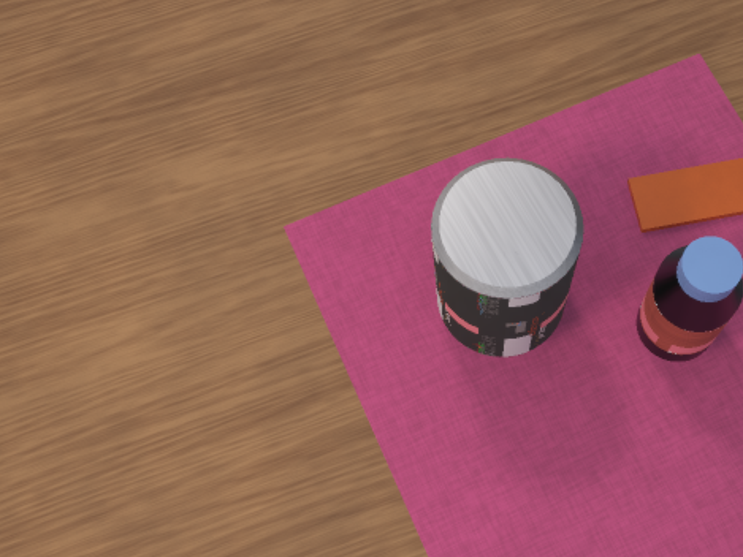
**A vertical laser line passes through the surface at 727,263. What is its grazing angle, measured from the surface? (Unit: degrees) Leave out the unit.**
90

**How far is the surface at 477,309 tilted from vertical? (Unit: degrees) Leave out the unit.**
0

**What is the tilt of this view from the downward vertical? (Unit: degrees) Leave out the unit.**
21

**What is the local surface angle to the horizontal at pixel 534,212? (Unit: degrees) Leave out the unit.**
0

